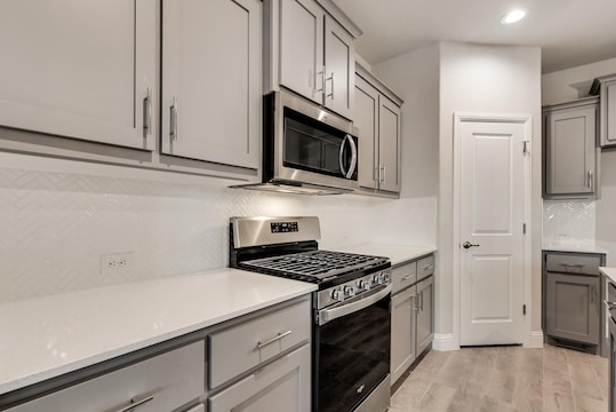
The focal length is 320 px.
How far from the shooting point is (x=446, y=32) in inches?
115

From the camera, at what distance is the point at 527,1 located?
2478 mm

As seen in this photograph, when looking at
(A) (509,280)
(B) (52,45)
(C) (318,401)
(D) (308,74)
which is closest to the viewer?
(B) (52,45)

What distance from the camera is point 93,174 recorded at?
128 cm

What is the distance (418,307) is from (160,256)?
201 cm

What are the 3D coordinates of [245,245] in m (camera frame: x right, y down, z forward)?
(-0.36, 0.23, 1.83)

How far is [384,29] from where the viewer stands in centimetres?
289

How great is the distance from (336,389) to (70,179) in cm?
146

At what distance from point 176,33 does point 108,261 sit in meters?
0.94

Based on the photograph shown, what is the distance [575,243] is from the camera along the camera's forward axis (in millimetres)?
3371

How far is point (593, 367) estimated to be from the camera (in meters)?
2.66

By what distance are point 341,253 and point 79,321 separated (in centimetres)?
161

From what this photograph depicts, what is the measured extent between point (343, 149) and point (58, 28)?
4.91 ft

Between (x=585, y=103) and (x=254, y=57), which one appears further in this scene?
(x=585, y=103)

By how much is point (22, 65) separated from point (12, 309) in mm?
734

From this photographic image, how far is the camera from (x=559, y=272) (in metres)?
3.04

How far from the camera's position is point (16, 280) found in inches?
42.6

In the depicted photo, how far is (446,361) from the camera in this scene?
2754 millimetres

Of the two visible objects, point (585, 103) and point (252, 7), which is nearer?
point (252, 7)

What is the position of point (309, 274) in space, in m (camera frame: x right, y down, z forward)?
(0.01, 0.32, 1.51)

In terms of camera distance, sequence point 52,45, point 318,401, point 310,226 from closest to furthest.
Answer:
point 52,45
point 318,401
point 310,226

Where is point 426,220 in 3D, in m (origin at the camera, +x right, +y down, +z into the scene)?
(1.16, 0.14, 3.14)

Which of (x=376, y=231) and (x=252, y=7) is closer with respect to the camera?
(x=252, y=7)
